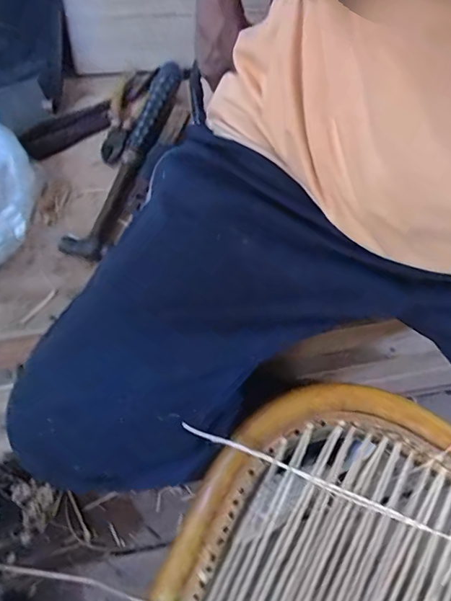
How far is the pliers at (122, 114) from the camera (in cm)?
55.2
